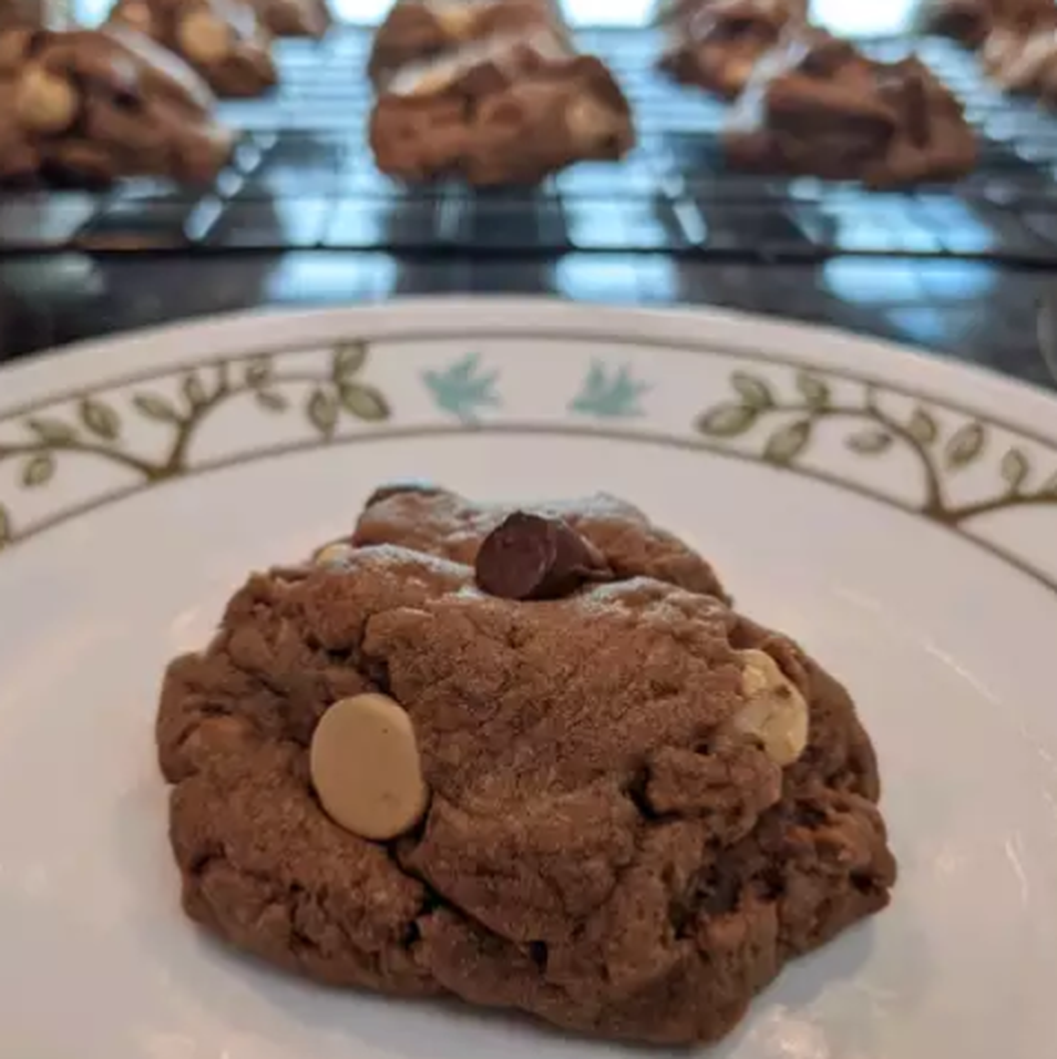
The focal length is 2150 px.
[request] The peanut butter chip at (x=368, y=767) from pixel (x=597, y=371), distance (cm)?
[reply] 9.4 centimeters
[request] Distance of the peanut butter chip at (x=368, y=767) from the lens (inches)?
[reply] 7.6 inches
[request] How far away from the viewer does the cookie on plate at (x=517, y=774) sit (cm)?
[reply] 18.9 centimeters
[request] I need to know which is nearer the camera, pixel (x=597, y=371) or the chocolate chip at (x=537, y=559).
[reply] The chocolate chip at (x=537, y=559)
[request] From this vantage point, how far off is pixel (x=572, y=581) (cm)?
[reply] 20.3 centimeters
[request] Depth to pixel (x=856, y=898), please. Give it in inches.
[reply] 7.6 inches
